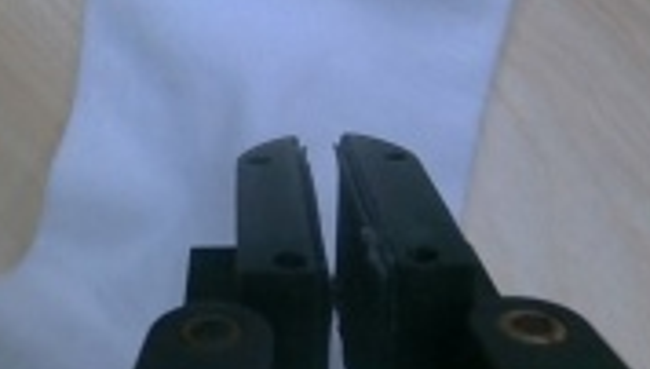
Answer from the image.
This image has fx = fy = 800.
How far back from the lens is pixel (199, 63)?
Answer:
About 15.3 centimetres.
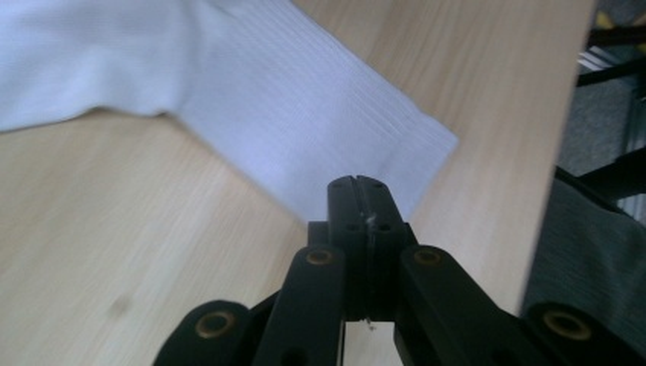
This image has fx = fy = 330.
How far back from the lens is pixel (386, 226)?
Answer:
About 8.1 centimetres.
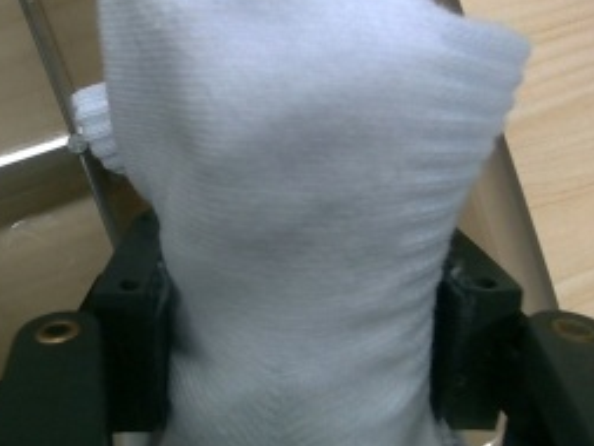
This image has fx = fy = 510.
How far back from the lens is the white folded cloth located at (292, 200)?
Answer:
About 6.9 centimetres.
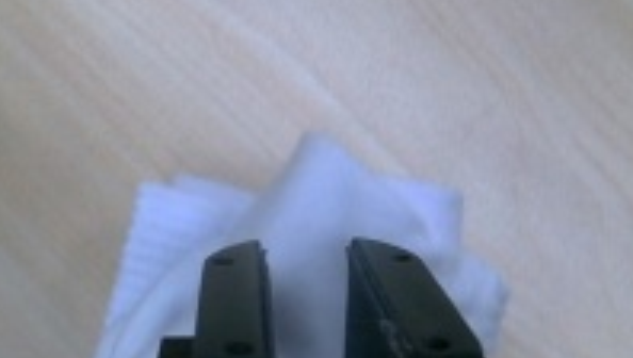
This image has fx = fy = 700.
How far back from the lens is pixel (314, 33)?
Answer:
About 16.9 centimetres.
